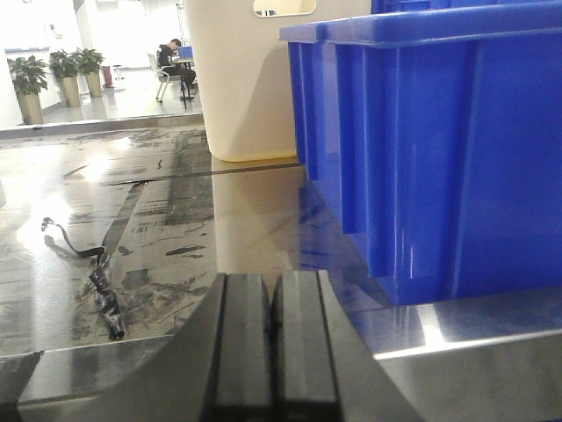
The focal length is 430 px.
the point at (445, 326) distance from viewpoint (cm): 24.0
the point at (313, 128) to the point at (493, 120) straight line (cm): 23.0
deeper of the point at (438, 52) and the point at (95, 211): point at (95, 211)
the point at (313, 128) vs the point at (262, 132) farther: point at (262, 132)
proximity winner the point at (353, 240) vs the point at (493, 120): point at (493, 120)
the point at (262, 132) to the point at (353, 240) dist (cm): 27.9
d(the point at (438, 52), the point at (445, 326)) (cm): 14.6
